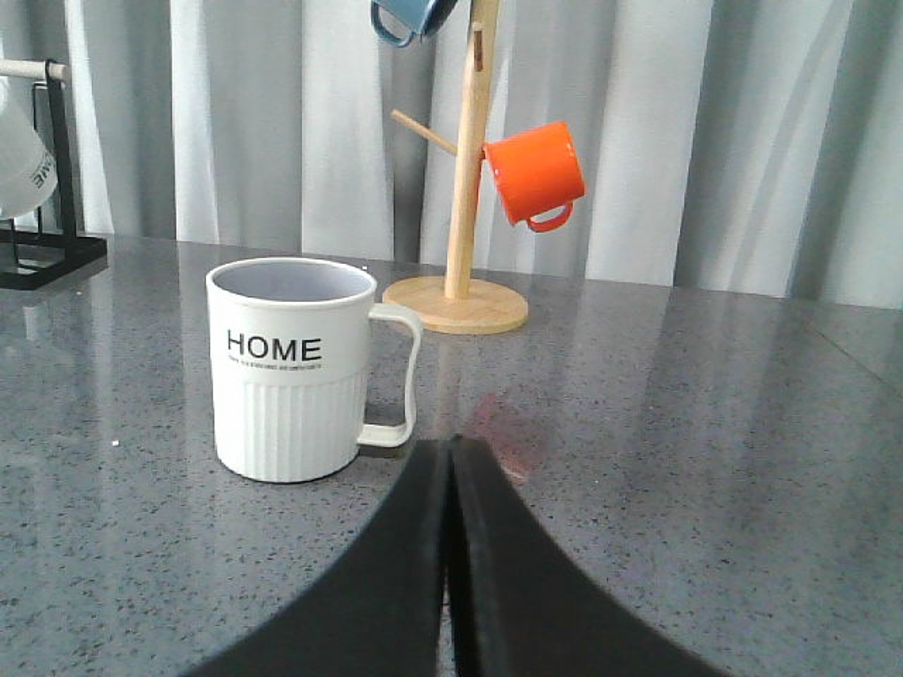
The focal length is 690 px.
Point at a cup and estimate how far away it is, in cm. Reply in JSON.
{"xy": [292, 370], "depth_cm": 32.2}
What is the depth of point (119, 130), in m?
0.754
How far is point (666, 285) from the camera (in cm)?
75.9
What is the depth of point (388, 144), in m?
0.740
